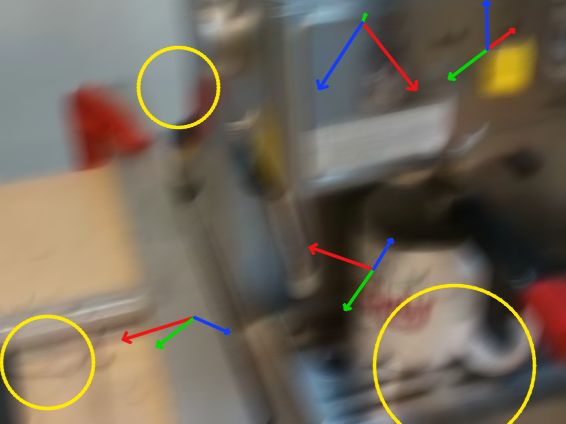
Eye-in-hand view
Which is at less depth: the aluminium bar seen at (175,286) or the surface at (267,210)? the surface at (267,210)
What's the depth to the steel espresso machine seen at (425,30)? roughly 34.9 cm
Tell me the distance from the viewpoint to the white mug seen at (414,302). roughly 48.2 cm
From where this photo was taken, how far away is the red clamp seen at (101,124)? roughly 79.3 cm
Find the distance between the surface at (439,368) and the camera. roughly 51.1 cm
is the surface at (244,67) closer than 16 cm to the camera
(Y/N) N
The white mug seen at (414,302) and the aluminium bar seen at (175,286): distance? roughly 19.5 cm
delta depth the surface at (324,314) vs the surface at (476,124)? roughly 17.0 cm
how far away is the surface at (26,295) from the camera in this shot roughly 67.0 cm
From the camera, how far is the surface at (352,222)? roughly 53.4 cm
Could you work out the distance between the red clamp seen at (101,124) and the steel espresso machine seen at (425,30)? roughly 50.3 cm
